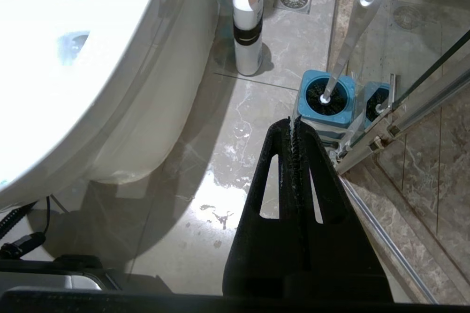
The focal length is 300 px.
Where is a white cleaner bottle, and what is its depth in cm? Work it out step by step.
Pixel: (247, 27)
Endpoints: (233, 26), (263, 25)
Apparent span = √((263 - 233)² + (26 - 25)²) = 30 px
True span ≈ 6.0 cm
Distance = focal length · true span / apparent span = 300 · 6.0 / 30 = 60.0 cm
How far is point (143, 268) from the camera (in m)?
0.63
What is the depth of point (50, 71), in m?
0.50
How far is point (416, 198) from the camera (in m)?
0.67
